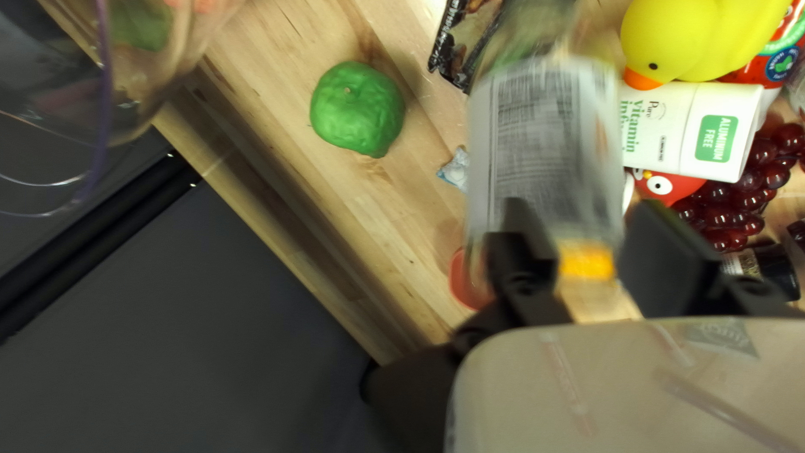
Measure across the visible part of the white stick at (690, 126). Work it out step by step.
Real span ≈ 5.4 cm
Edges: (688, 176), (693, 83)
Span in pixels = √((693 - 688)² + (176 - 83)²) = 93 px
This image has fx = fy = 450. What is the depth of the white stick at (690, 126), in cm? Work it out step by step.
Depth = focal length × real span / span in pixels = 450 × 5.4 / 93 = 26.1 cm
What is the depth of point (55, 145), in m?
0.450
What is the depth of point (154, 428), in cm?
45.8
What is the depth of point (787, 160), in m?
0.287
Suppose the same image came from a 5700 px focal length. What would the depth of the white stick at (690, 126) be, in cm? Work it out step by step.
Depth = focal length × real span / span in pixels = 5700 × 5.4 / 93 = 331.0 cm
